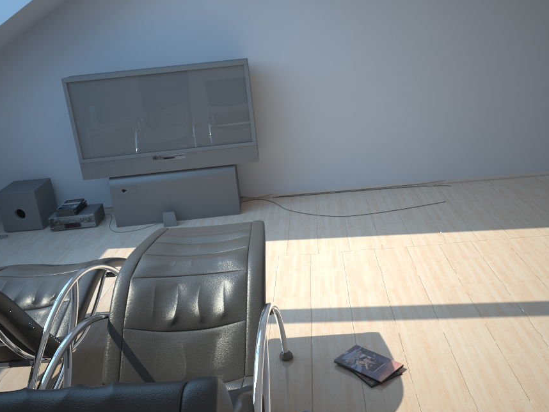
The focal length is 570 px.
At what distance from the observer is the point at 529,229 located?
14.7ft

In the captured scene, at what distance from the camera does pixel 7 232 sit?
579 cm

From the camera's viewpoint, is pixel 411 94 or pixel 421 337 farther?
pixel 411 94

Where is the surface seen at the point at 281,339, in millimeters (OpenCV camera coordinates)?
(36, 707, 3002)

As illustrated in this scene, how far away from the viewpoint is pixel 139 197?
5507 millimetres

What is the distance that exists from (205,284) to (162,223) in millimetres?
3000

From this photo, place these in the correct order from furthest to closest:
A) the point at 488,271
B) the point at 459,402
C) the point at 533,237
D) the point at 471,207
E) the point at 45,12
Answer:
the point at 45,12, the point at 471,207, the point at 533,237, the point at 488,271, the point at 459,402

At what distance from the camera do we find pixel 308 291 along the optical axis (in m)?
3.85

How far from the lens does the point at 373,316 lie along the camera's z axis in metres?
3.44

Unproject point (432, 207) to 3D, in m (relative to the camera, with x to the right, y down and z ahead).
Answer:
(1.45, 0.02, 5.18)

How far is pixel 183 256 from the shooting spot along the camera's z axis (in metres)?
2.86

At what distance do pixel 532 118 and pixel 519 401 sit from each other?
3802 mm

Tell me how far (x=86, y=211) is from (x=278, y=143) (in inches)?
80.1

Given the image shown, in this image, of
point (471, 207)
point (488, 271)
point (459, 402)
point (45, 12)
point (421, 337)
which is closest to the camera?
point (459, 402)

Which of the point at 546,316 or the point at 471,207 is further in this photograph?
the point at 471,207

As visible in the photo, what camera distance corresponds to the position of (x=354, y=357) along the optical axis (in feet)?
9.81

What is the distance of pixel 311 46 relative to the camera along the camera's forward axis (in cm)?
551

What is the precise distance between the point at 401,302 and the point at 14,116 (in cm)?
444

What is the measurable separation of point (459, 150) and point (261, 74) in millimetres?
2147

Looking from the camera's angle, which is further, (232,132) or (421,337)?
(232,132)

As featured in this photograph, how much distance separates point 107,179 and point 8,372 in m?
3.04

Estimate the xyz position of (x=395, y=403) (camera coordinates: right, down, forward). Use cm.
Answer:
(57, 93, 265)

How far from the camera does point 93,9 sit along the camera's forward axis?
18.1 feet
